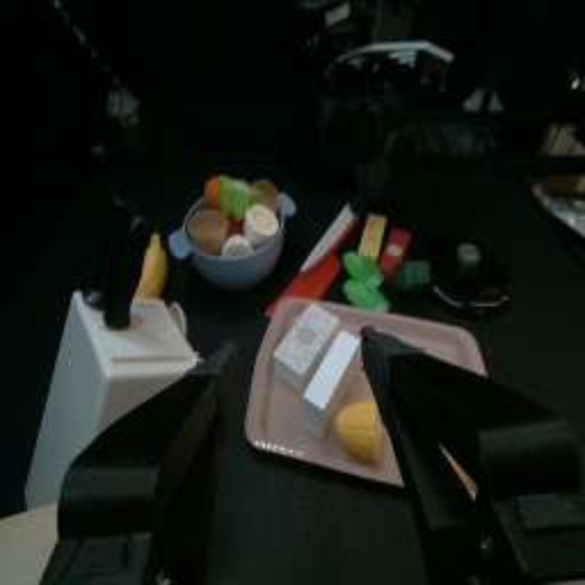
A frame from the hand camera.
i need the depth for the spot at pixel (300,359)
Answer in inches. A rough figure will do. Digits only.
14
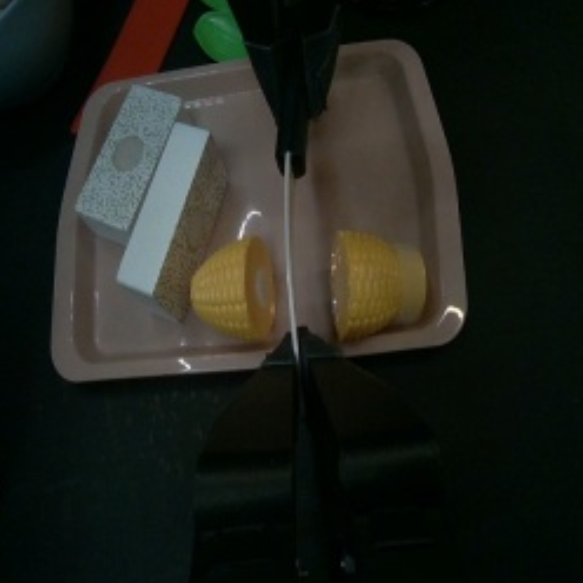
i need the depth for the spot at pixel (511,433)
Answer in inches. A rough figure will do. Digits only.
7
